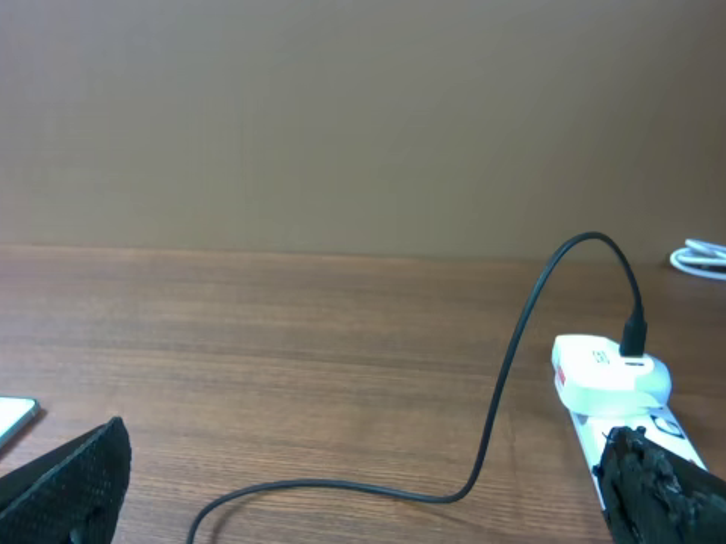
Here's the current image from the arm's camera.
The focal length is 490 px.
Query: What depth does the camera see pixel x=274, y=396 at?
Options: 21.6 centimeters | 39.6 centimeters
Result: 39.6 centimeters
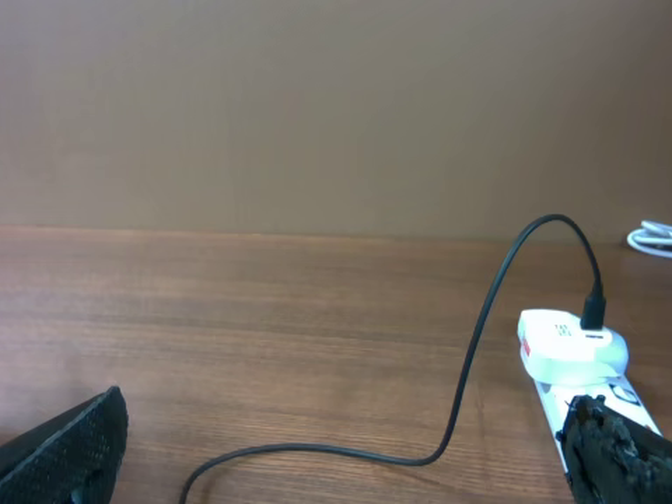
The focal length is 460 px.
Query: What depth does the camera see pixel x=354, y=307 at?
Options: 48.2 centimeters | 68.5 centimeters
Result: 48.2 centimeters
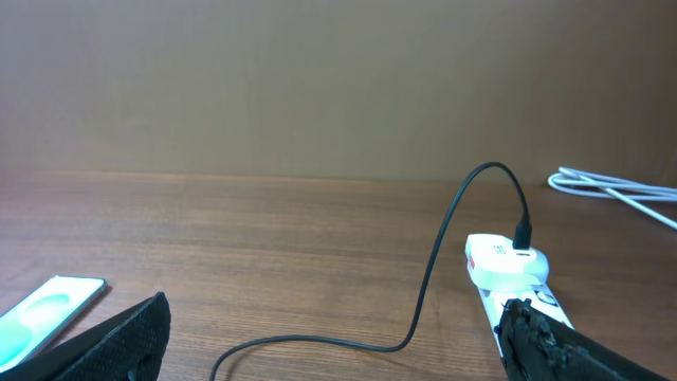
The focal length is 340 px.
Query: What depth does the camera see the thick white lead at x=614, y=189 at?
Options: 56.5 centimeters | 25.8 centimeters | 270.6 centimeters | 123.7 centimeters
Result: 56.5 centimeters
